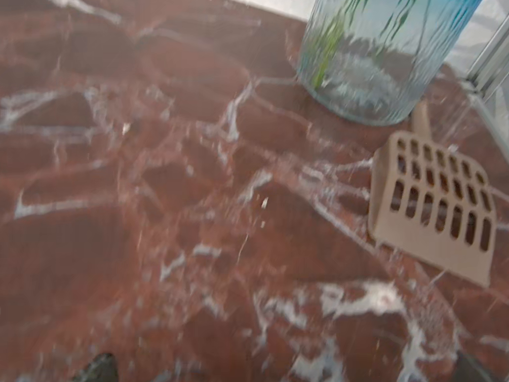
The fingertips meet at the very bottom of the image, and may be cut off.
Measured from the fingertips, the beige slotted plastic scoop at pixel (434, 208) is 17 cm away.
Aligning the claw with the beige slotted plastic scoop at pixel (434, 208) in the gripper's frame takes 10 cm right and 3 cm down.
